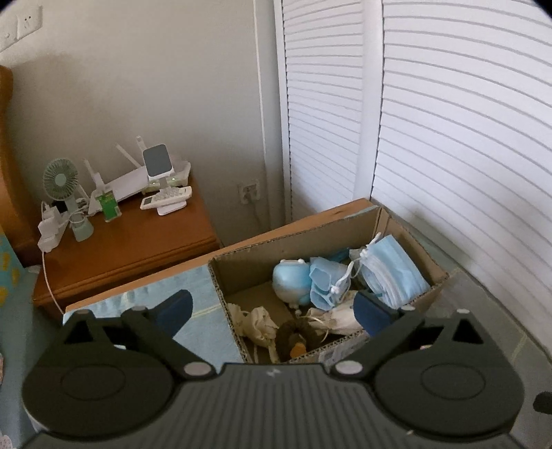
the spot at pixel (182, 140) to the spot at pixel (351, 97) straight line (inches) = 21.2
the spot at pixel (197, 272) depth value (inches) = 13.7
the spot at pixel (303, 202) distance from lens (inches) = 35.1
the spot at pixel (182, 140) z distance from camera (inches) = 29.9
more remote of the spot at pixel (417, 48) and the spot at pixel (122, 208) = spot at pixel (122, 208)
